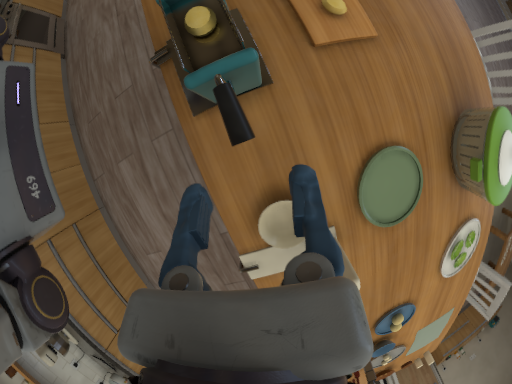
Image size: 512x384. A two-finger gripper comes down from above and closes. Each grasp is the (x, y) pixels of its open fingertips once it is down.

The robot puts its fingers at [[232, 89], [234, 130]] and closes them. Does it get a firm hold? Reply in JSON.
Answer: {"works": false, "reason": "too_narrow"}

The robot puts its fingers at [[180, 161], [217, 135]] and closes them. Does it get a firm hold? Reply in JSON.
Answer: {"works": false, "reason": "misses"}

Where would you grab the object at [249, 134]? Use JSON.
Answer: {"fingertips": [[214, 118], [252, 101]]}

